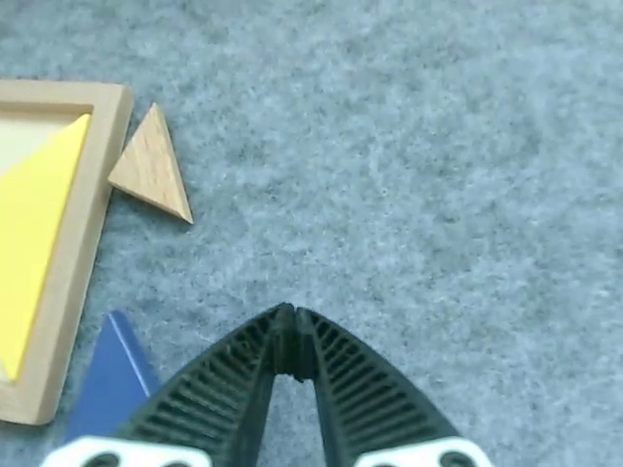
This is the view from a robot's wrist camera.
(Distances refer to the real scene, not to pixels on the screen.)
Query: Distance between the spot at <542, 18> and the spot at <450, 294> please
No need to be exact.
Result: 108 mm
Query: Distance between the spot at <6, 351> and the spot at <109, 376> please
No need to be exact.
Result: 37 mm
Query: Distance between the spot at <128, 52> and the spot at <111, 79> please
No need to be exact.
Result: 14 mm
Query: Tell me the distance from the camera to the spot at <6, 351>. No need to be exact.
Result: 142 mm
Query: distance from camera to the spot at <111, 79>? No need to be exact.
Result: 178 mm
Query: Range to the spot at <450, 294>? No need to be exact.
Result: 140 mm
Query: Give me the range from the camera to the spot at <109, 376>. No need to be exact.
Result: 137 mm
